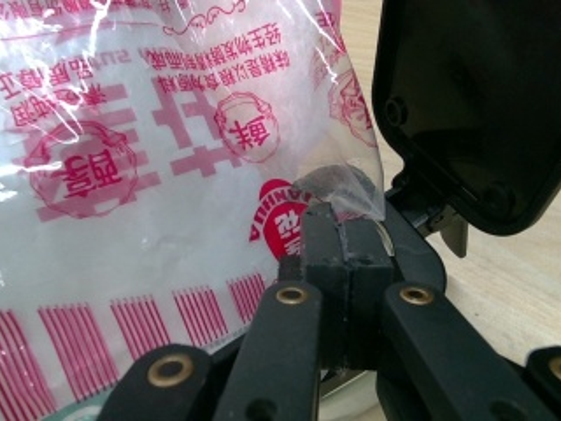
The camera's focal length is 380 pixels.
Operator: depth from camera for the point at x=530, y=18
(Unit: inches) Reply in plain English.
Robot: The depth is 3.1 in.
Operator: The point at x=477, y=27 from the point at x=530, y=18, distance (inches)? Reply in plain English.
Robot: 0.6 in
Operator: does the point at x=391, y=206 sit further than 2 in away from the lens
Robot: Yes
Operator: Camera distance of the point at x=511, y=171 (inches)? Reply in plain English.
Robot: About 3.8 in from the camera.
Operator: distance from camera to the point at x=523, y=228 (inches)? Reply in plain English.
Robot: Close to 4.0 in.
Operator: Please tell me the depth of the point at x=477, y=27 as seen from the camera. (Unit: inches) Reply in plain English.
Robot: That's 3.6 in.
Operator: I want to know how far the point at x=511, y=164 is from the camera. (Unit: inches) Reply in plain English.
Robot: 3.8 in or so.
